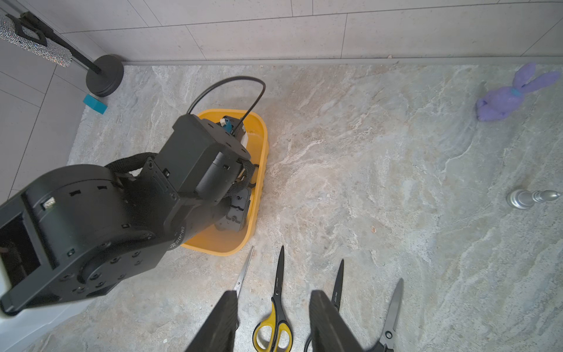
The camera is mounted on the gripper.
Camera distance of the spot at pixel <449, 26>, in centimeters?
33.9 centimeters.
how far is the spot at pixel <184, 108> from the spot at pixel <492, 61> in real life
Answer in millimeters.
629 millimeters.
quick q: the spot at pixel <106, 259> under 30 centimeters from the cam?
Yes.
